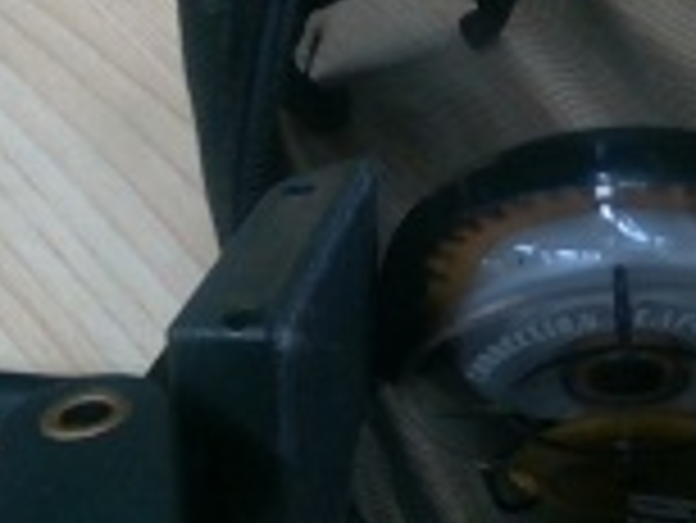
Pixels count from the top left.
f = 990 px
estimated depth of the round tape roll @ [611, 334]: 8.7 cm.
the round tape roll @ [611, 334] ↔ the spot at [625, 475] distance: 1.8 cm.
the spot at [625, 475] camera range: 9.7 cm.
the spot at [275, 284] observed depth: 7.9 cm.
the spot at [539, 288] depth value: 8.9 cm.
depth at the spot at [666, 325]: 8.6 cm.
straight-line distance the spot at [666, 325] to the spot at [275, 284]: 3.5 cm.
